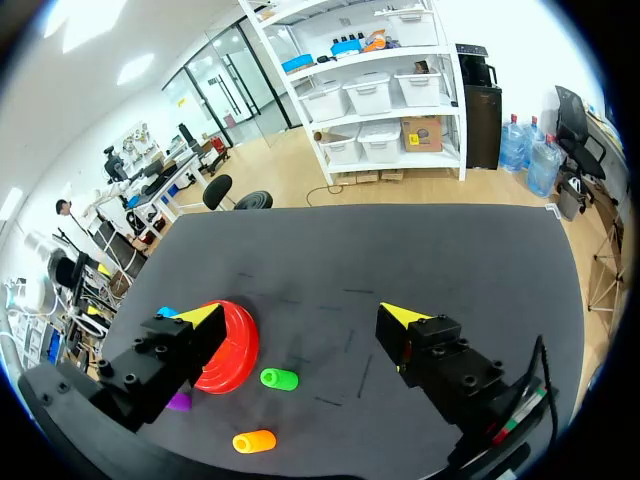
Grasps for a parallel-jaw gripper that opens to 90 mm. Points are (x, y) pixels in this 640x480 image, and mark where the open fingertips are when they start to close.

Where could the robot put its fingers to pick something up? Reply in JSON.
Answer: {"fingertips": [[280, 396], [286, 363]]}

